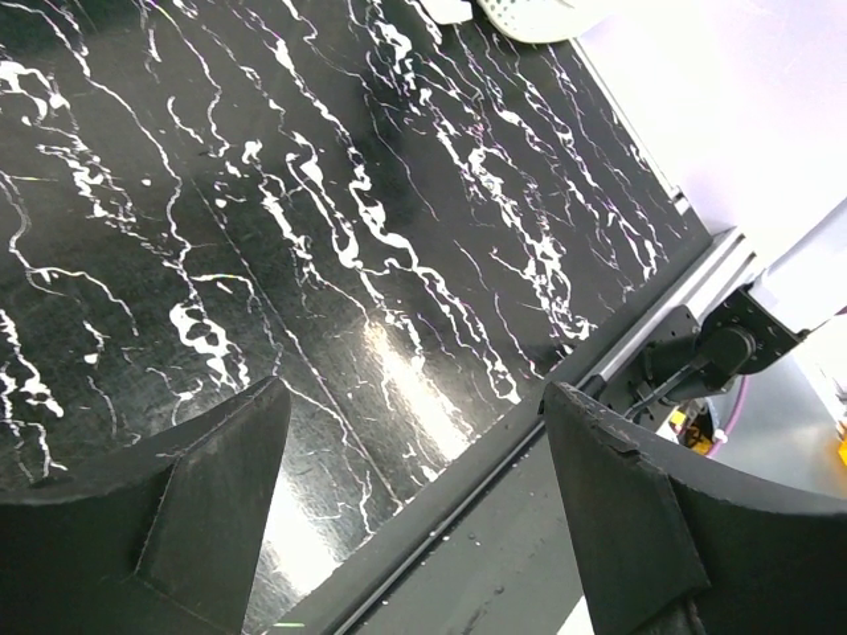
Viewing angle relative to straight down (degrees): 33 degrees
